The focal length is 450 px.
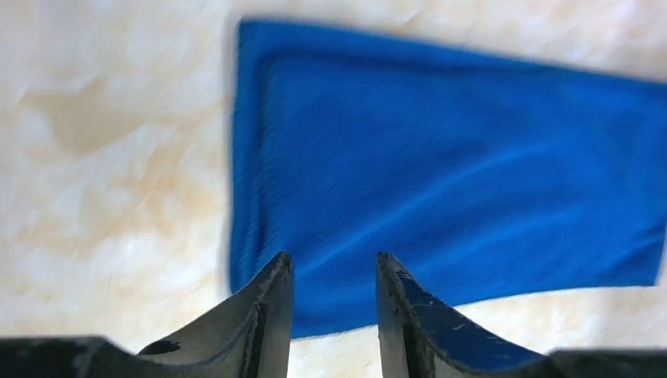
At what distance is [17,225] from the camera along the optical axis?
179 millimetres

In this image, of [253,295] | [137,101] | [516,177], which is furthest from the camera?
[516,177]

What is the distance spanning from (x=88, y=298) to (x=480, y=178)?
21.4 cm

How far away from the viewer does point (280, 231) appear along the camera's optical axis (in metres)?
0.22

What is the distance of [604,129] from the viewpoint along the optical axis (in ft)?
0.96

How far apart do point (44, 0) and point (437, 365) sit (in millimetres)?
184

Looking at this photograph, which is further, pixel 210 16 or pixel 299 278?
pixel 299 278

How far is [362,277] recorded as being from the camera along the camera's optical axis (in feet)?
0.82

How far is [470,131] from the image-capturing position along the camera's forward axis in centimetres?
24.9

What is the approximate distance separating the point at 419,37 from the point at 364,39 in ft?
0.11

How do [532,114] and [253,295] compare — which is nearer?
[253,295]

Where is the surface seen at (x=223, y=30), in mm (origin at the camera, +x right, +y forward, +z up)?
(-47, 190, 67)

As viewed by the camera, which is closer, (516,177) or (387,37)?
(387,37)

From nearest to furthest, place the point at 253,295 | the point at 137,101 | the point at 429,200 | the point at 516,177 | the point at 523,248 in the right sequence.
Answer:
the point at 253,295
the point at 137,101
the point at 429,200
the point at 516,177
the point at 523,248

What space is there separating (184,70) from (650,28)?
293 mm

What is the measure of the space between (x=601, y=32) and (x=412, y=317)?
267mm

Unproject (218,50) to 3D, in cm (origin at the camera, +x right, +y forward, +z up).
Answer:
(-4.9, 19.2, 5.9)

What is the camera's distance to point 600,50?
10.95 inches

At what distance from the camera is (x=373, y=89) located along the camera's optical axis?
8.68 inches

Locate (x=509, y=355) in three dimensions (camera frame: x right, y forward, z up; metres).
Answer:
(0.027, 0.066, -0.025)

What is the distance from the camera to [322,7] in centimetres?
20.4

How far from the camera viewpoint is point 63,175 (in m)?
0.18

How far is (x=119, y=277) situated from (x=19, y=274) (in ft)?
0.13
